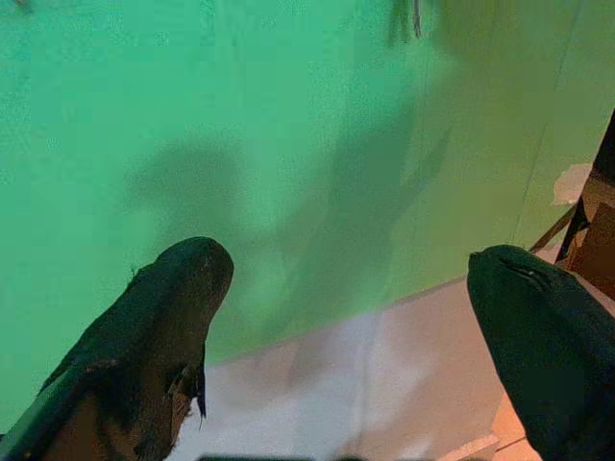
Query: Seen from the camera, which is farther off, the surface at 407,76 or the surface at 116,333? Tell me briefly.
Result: It's the surface at 407,76.
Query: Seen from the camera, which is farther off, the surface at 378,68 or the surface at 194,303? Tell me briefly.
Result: It's the surface at 378,68.
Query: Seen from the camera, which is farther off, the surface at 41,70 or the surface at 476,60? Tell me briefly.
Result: It's the surface at 476,60.
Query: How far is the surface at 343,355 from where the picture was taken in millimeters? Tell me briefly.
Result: 446 millimeters.
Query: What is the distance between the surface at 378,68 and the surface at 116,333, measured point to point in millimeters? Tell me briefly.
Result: 242 millimeters or so.
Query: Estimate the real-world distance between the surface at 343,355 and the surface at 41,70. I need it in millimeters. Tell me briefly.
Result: Best guess: 378 millimeters.
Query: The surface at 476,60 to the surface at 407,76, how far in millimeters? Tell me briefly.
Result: approx 55 millimeters
